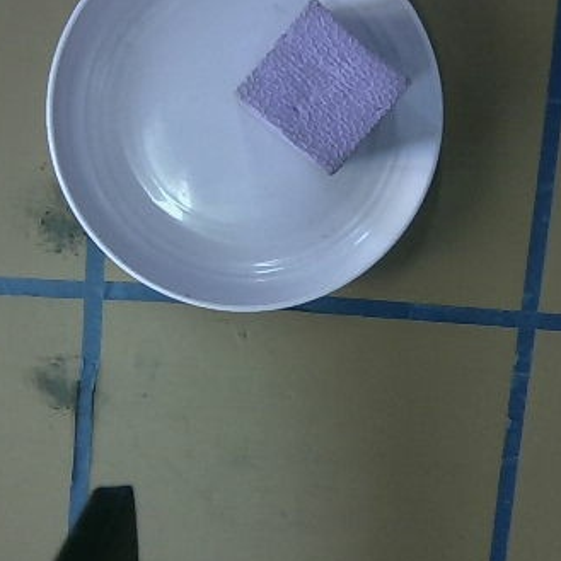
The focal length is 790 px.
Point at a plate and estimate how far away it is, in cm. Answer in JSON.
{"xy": [181, 185], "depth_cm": 42.2}
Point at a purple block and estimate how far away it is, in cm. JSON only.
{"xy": [323, 86], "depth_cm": 36.1}
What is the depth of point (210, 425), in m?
0.440
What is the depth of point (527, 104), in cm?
42.7
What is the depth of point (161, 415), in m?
0.438
